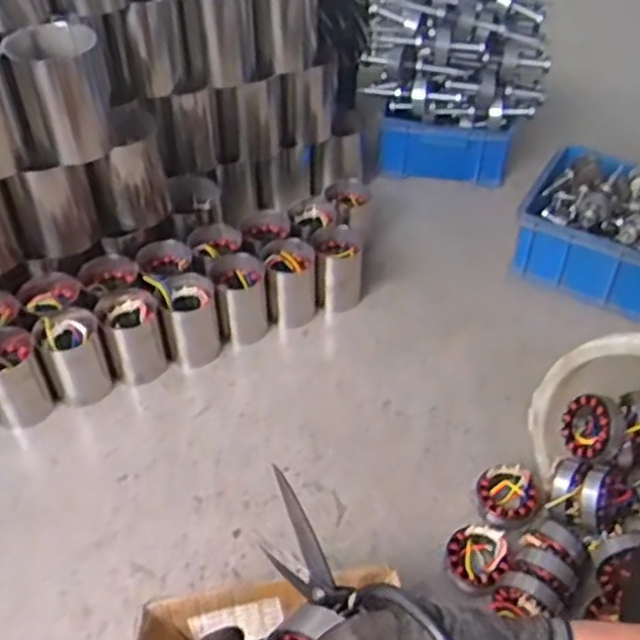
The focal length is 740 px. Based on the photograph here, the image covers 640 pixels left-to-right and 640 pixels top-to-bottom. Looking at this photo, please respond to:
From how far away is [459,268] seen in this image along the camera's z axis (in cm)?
132.3

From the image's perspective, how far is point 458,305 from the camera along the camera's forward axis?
4.113 ft

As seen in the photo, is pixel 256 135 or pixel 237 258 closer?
pixel 237 258

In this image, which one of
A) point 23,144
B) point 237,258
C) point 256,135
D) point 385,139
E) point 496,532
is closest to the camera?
point 496,532

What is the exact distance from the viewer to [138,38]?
1.169 m

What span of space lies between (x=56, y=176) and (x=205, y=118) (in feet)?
0.957

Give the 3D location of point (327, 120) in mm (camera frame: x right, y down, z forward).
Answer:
(14, -374, 1384)

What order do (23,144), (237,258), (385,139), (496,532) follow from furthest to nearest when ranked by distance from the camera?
(385,139), (237,258), (23,144), (496,532)

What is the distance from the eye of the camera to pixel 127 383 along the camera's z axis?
1.188 meters

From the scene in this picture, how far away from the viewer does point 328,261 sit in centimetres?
122.0

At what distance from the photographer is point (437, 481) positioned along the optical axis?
40.95 inches

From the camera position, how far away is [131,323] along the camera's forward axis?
115.6cm

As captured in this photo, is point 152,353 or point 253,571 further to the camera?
point 152,353

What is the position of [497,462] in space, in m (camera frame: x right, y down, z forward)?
(0.257, 0.206, 1.056)

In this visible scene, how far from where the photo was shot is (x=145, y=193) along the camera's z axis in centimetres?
120.6

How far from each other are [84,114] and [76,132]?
0.094ft

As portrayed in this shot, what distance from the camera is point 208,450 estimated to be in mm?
1104

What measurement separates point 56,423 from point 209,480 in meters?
0.277

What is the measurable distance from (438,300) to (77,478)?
635 millimetres

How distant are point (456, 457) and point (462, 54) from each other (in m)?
0.746

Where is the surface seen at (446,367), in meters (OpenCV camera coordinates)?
(0.205, 0.077, 1.188)

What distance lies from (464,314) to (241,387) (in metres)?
0.390

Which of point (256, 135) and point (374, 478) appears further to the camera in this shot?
point (256, 135)
